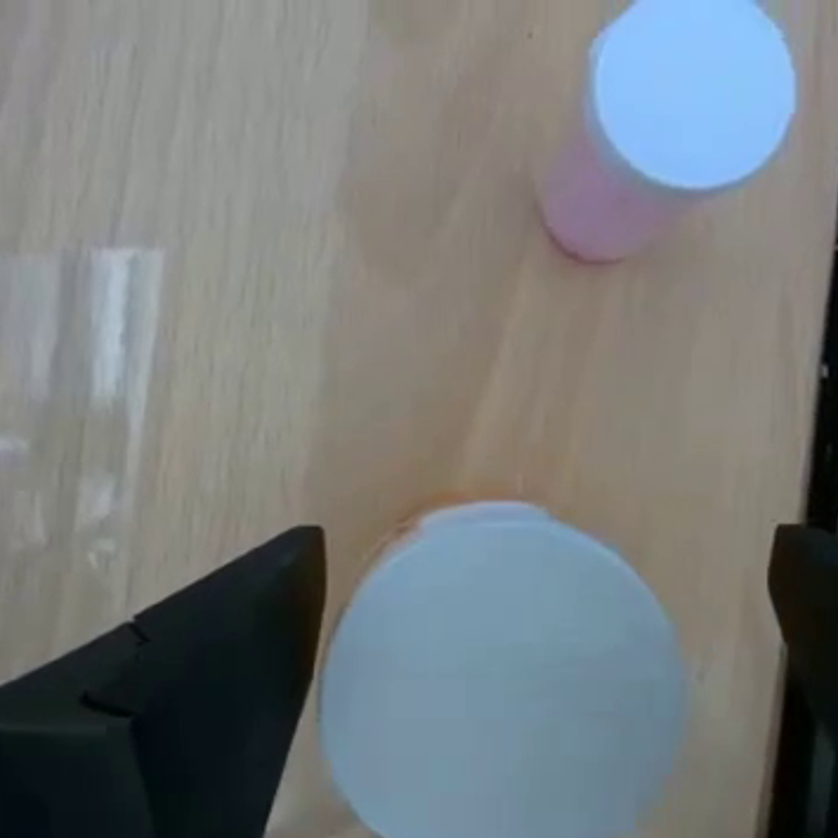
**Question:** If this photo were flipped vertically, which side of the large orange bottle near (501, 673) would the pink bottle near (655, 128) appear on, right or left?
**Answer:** right

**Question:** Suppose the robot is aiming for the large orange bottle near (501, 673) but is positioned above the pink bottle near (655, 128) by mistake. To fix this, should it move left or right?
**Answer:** left

